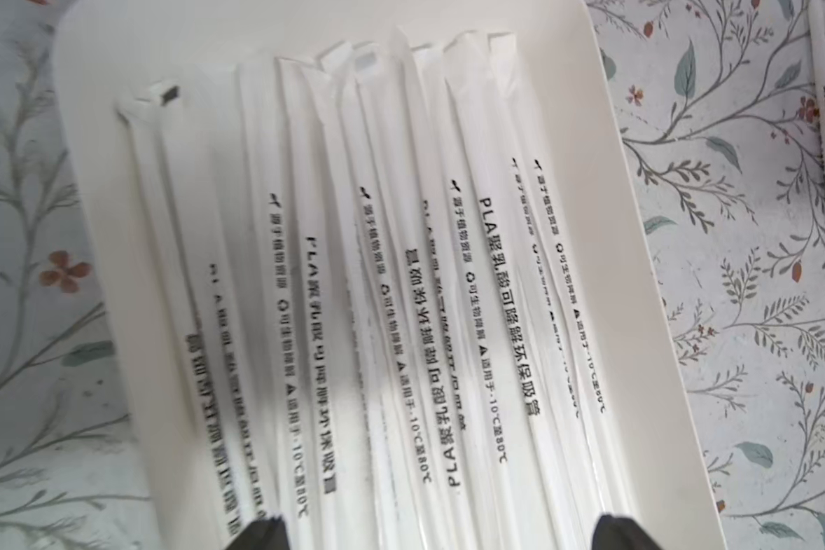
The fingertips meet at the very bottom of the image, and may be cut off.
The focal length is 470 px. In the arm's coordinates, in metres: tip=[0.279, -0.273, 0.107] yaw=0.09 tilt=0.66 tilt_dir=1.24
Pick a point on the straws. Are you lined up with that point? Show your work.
Straws: at (509, 296)
Where the gripper would land if lowered straight down: (386, 452)
Error right in the image ≈ 0.052 m
Error up in the image ≈ 0.056 m
Image right, in the arm's axes = (cos(yaw), sin(yaw)) = (cos(0.09), sin(0.09)) = (0.996, 0.090)
Image up, in the arm's axes = (-sin(yaw), cos(yaw)) = (-0.090, 0.996)
Move = error right · image right + error up · image up = 0.052 · (0.996, 0.090) + 0.056 · (-0.090, 0.996) = (0.047, 0.060) m
Goal = tip + move = (0.279, -0.273) + (0.047, 0.060) = (0.326, -0.213) m
Distance to move = √(0.047² + 0.060²) = 0.076 m
Lined up (within 0.02 m)? 0.076 ≥ 0.02, so no
